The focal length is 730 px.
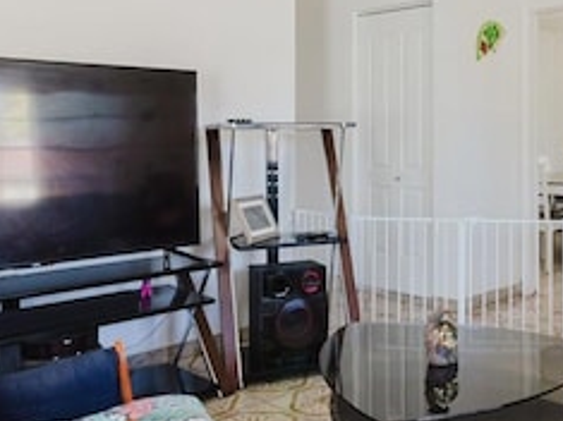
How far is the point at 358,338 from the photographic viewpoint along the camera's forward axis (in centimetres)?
298

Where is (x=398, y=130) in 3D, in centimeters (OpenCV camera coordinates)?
(87, -59, 527)

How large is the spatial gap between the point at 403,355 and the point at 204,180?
5.68ft

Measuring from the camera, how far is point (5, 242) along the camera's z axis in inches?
125

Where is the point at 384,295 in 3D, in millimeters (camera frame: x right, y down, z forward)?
(768, 604, 5337)

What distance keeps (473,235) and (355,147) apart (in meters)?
1.15

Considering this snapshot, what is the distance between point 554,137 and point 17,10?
21.5 ft

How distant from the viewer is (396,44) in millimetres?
5229

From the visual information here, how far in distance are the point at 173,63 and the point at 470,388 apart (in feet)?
7.91

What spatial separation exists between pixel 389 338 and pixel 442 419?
0.84 meters

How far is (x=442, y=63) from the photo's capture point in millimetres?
4859

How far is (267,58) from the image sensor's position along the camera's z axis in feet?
14.1

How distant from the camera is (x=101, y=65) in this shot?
3.38 meters

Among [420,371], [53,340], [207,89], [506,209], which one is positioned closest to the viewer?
[420,371]

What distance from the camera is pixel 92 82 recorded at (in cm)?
332

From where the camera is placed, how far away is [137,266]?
365 cm

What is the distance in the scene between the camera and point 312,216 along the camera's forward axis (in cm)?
465

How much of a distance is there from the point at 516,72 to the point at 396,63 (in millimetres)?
908

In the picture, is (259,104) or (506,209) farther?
(506,209)

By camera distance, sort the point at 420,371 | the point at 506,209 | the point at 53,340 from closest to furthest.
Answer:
the point at 420,371, the point at 53,340, the point at 506,209

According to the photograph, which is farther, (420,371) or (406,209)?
(406,209)

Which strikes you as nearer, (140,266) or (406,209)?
(140,266)

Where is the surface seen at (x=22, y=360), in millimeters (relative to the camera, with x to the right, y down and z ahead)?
(-986, 570, 3165)
